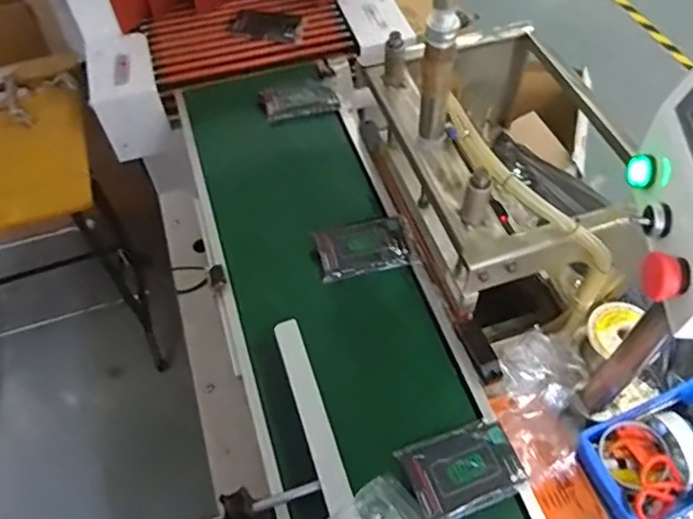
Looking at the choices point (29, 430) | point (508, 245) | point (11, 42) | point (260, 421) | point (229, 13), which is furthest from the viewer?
point (11, 42)

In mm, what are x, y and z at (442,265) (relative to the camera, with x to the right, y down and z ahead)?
(132, 8, 794)

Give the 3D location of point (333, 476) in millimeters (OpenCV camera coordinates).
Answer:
(-15, 247, 669)

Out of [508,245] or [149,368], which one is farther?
[149,368]

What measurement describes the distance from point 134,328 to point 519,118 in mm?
1251

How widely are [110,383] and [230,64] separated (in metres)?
0.948

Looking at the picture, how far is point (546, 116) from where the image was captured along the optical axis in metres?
1.650

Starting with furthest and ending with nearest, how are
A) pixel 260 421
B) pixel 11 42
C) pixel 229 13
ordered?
pixel 11 42 > pixel 229 13 > pixel 260 421

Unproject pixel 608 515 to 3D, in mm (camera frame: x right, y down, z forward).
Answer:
(337, 329, 745)

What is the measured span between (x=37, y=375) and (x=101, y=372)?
0.511 feet

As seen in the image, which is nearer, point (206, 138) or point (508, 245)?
point (508, 245)

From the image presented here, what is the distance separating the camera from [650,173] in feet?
1.642

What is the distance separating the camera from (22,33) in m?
1.792

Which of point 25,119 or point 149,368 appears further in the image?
point 149,368

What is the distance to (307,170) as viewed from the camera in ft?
4.205

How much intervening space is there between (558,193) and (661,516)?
1.620 feet

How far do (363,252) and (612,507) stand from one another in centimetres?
46.2

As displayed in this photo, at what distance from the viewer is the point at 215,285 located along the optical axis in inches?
33.43

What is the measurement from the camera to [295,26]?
46.73 inches

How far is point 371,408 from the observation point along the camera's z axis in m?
0.868

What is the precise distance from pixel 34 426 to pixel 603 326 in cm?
140.7

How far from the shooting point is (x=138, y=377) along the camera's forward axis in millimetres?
1616

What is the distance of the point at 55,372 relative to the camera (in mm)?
1593
